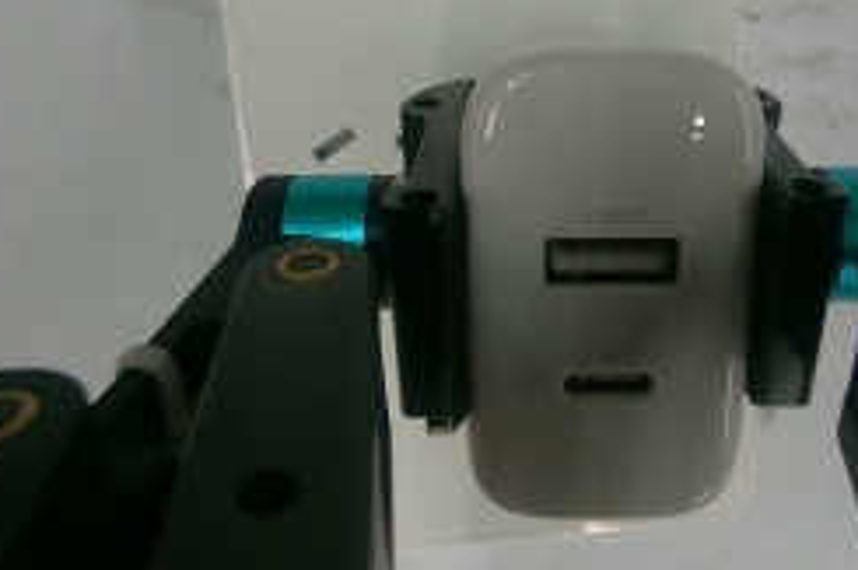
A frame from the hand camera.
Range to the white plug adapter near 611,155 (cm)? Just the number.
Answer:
8.8
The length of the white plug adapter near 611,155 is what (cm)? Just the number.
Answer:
5.9
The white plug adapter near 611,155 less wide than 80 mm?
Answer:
yep
